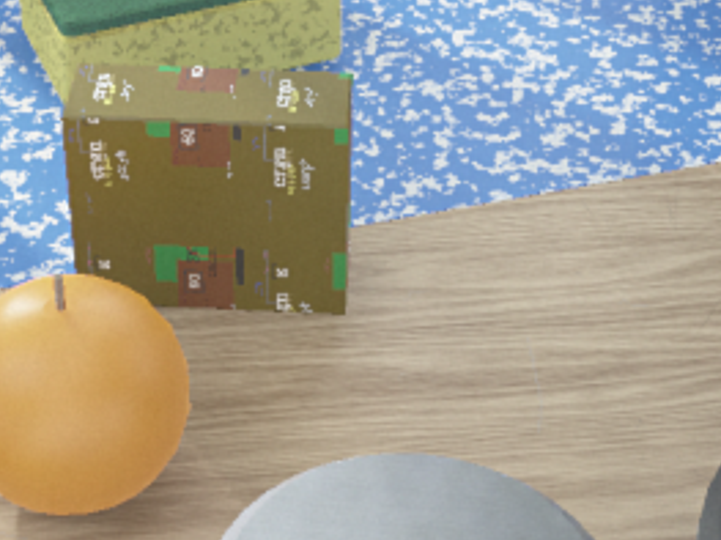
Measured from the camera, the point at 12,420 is 44.1 centimetres away.
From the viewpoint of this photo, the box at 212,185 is 51.3 centimetres away.
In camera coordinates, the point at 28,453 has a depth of 44.3 centimetres.
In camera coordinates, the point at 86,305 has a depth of 45.4 centimetres.
